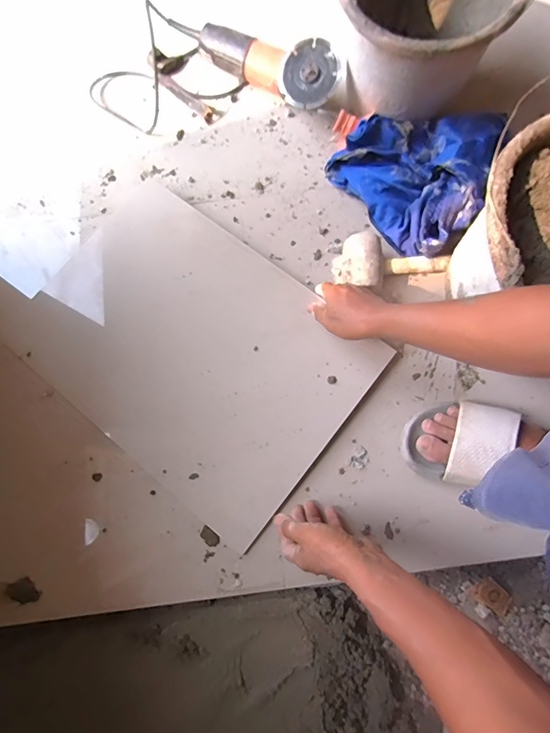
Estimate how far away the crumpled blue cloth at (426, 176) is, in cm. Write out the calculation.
Edge pixels: (324, 171), (490, 171)
Real size: about 26.2 cm
Apparent size = 490 - 324 = 166 px
Focal length: about 400 px
Depth = focal length * real size / apparent size = 400 * 26.2 / 166 = 63.1 cm
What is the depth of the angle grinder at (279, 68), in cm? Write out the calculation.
Edge pixels: (202, 49), (342, 68)
Real size: about 23.8 cm
Apparent size = sqrt((342 - 202)^2 + (68 - 49)^2) = 141 px
Depth = focal length * real size / apparent size = 400 * 23.8 / 141 = 67.5 cm
